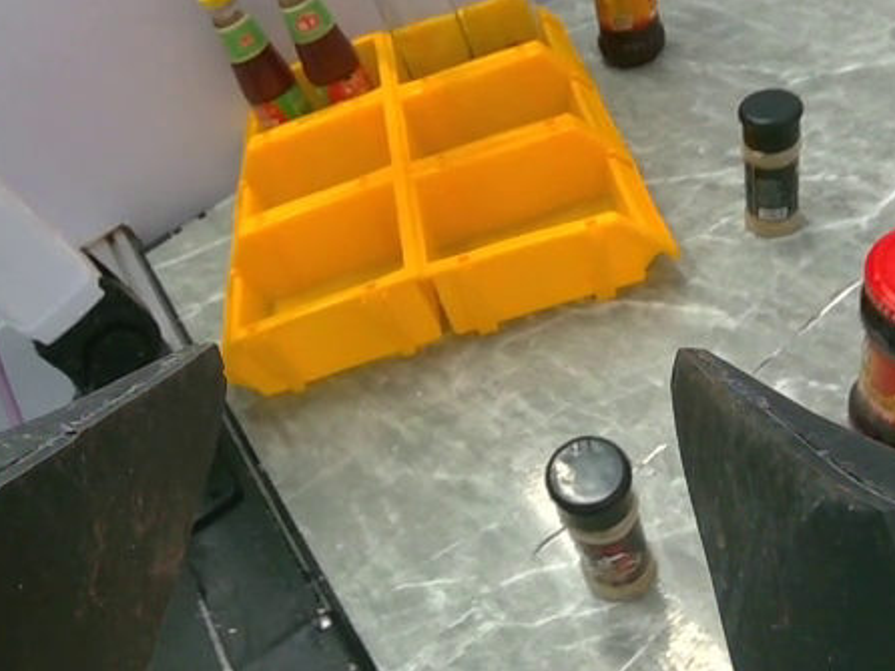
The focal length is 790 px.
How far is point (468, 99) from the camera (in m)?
0.705
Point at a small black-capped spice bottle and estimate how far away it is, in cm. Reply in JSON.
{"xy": [586, 473], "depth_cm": 36.8}
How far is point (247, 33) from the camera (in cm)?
71.1
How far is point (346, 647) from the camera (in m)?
0.451
